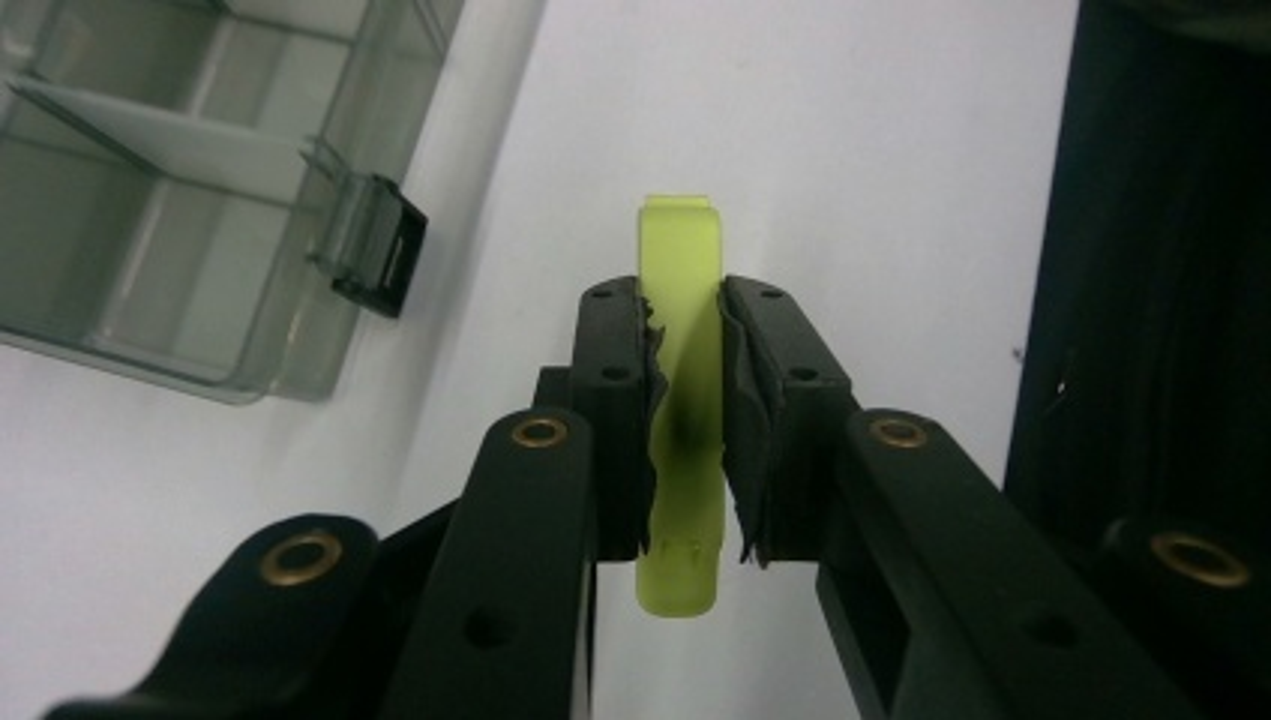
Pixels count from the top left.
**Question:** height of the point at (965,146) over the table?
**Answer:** Around 0.0 cm

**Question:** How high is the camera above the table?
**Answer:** Around 15.7 cm

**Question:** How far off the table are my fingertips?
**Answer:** Around 4.5 cm

